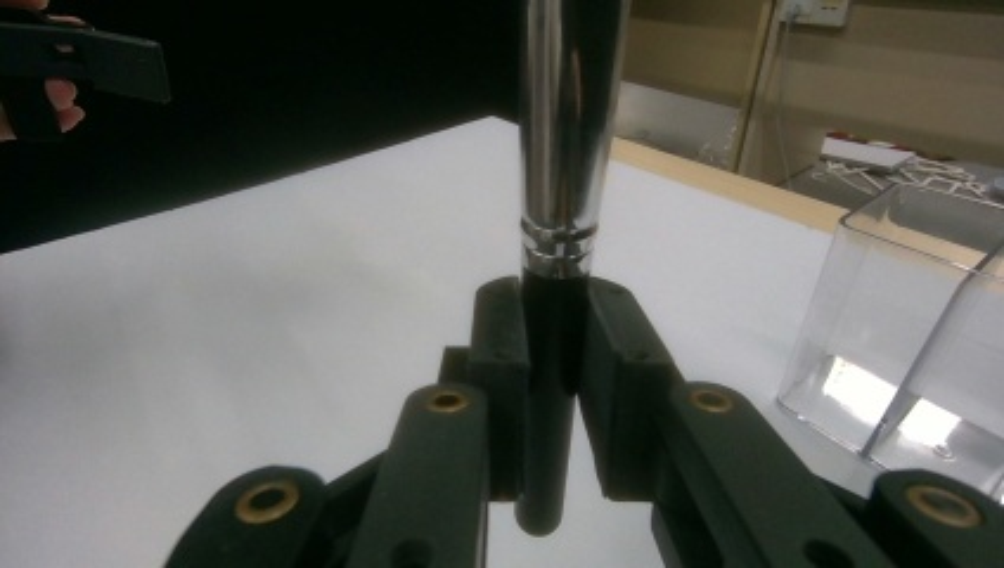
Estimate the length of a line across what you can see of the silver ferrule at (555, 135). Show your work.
Real size ≈ 1.1 cm
Edges: (522, 131), (609, 142)
Size in the image = √((609 - 522)² + (142 - 131)²) = 88 px
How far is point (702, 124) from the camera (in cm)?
225.6
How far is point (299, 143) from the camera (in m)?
0.78
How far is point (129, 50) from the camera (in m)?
0.23
